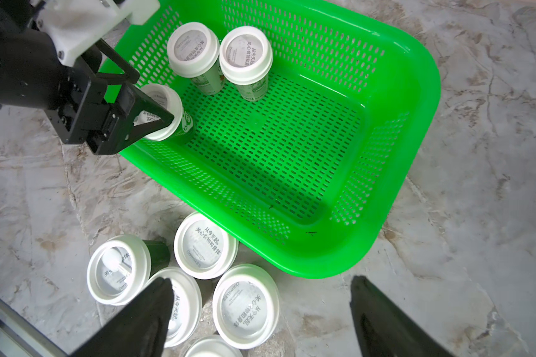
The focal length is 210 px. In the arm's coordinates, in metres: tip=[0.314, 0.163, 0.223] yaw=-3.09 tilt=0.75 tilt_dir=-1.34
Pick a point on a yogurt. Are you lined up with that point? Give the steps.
Yogurt: at (205, 245)
Where the gripper would land if lowered vertically: (281, 257)
Gap right in the image ≈ -0.090 m
Gap up in the image ≈ 0.008 m
Image right, in the arm's axes = (cos(yaw), sin(yaw)) = (cos(-3.09), sin(-3.09)) = (-0.999, -0.052)
Image up, in the arm's axes = (-sin(yaw), cos(yaw)) = (0.052, -0.999)
Move = gap right * image right + gap up * image up = -0.090 * (-0.999, -0.052) + 0.008 * (0.052, -0.999) = (0.090, -0.003) m
New position = tip + move = (0.314, 0.163) + (0.090, -0.003) = (0.404, 0.160) m
Length of the move = sqrt(0.090^2 + (-0.003)^2) = 0.090 m
Lined up (within 0.02 m)? 0.090 >= 0.02, so no
